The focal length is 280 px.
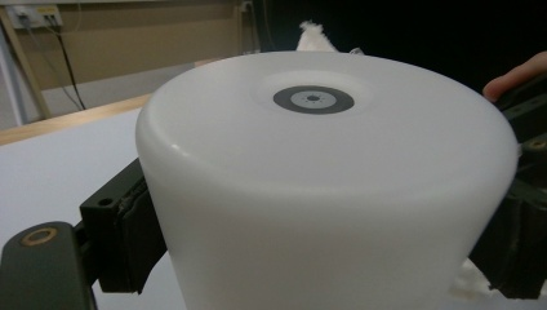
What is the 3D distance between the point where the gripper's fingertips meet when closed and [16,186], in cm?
27.5

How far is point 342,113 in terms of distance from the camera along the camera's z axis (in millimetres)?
62

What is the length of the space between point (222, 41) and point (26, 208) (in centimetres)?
173.3

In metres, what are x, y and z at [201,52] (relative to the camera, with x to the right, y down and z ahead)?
(-0.438, -0.631, 1.715)

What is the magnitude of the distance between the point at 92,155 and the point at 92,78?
4.355 feet

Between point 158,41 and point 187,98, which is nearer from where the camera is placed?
point 187,98

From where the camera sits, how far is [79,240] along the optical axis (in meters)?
0.067

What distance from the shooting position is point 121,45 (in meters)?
1.381

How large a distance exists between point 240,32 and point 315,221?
1.961m

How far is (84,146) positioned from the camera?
0.985 ft

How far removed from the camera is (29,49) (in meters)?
1.156

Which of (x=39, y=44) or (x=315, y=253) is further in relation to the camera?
(x=39, y=44)

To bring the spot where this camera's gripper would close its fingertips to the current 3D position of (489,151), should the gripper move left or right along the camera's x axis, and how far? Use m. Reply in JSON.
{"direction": "right", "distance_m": 0.030}

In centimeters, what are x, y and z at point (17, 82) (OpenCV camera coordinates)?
(-112.6, -32.2, 122.4)

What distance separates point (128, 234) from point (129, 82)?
1.781 m

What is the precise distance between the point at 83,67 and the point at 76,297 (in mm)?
1587

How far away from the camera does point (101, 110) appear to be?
400mm

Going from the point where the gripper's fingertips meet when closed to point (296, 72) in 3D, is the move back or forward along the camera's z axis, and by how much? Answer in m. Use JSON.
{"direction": "back", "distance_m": 0.033}

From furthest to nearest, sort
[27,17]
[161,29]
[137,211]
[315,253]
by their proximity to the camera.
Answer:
[161,29]
[27,17]
[137,211]
[315,253]

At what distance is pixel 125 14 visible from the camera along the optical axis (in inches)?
52.41

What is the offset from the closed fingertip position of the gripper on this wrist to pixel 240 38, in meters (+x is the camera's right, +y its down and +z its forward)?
(-0.224, -0.771, 1.725)

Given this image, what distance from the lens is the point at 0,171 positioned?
0.862 ft

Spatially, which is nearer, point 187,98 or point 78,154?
point 187,98

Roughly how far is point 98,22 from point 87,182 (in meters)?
1.350

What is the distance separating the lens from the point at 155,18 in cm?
143.7

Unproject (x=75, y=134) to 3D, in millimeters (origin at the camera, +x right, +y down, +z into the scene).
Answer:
(-227, -23, 319)

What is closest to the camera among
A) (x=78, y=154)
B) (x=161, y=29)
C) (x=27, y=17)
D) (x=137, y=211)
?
(x=137, y=211)
